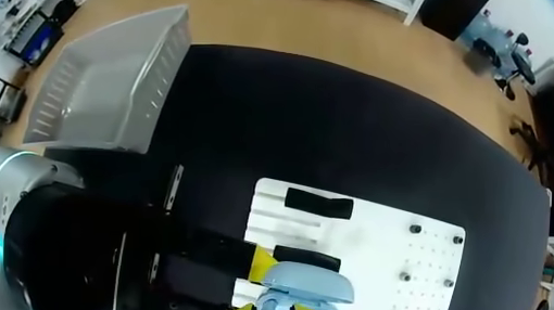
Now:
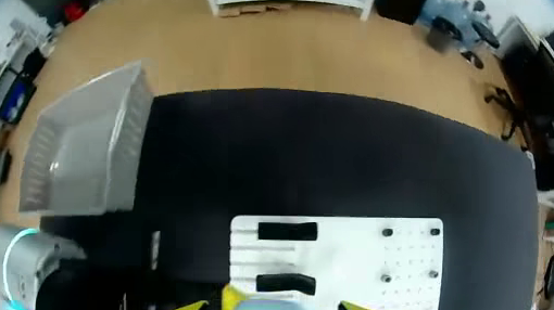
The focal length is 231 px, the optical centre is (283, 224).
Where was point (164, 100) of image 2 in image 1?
[201, 50]
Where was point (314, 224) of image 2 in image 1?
[350, 202]
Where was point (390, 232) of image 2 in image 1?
[418, 229]
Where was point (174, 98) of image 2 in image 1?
[212, 49]
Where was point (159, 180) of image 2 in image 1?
[182, 127]
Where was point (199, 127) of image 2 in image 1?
[238, 80]
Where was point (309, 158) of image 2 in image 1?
[350, 136]
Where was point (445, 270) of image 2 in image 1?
[459, 282]
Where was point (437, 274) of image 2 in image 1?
[451, 284]
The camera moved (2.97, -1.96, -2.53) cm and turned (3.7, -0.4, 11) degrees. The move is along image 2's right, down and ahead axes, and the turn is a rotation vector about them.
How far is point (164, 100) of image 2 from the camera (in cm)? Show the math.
In image 1: (201, 50)
Lens distortion: too large to triangulate
Depth: about 30.8 cm
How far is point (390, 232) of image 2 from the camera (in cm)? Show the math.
In image 1: (418, 229)
Lens distortion: too large to triangulate
Depth: about 27.2 cm
